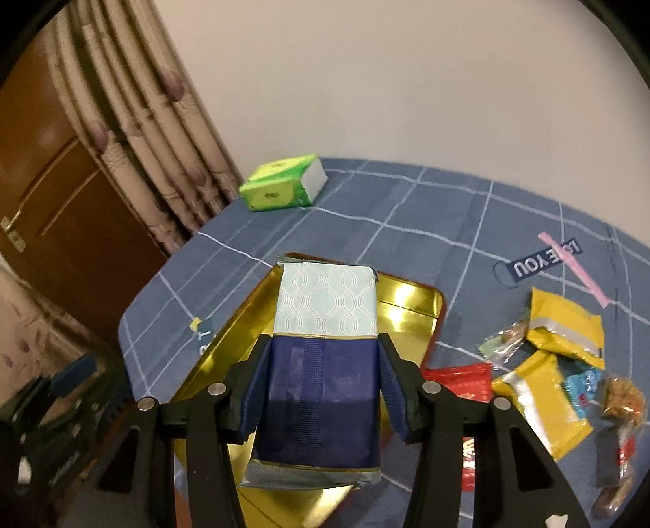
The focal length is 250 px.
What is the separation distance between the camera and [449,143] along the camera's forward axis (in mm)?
336

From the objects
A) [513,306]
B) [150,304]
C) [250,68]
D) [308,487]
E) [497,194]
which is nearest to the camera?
[308,487]

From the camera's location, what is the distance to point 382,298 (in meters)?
0.239

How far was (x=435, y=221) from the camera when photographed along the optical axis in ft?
0.996

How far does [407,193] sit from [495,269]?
18.6 cm

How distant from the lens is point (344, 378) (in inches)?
3.98

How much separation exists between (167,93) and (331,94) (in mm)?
634

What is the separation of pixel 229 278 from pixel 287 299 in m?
0.256

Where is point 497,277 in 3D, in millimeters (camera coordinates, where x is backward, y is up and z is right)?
(-224, -1, 188)

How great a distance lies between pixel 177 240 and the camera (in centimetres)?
81.0

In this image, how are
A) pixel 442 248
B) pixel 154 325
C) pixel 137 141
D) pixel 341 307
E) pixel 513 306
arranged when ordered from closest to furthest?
pixel 341 307 < pixel 513 306 < pixel 442 248 < pixel 154 325 < pixel 137 141

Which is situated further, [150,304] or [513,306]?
[150,304]

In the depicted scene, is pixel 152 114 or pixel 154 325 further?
pixel 152 114

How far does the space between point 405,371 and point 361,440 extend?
0.034m

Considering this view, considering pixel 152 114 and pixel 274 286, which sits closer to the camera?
pixel 274 286

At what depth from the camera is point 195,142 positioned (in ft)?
2.373

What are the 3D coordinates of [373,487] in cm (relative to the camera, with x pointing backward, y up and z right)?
(-14.1, -16.5, 3.9)

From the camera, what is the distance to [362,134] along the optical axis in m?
0.437

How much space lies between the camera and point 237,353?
24.7 cm

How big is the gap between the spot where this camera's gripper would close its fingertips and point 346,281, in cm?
3.6

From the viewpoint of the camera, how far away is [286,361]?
10.6 cm

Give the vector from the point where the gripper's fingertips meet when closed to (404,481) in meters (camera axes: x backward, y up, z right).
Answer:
(-0.008, -0.122, 0.061)

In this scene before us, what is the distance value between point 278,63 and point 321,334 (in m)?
0.577

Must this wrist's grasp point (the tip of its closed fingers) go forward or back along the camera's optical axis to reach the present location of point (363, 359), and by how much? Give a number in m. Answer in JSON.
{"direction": "back", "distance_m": 0.023}

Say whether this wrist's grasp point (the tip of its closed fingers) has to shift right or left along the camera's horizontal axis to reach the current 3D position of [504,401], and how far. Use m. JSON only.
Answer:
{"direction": "right", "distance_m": 0.059}

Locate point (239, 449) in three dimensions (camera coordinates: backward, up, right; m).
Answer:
(-0.186, -0.165, -0.080)
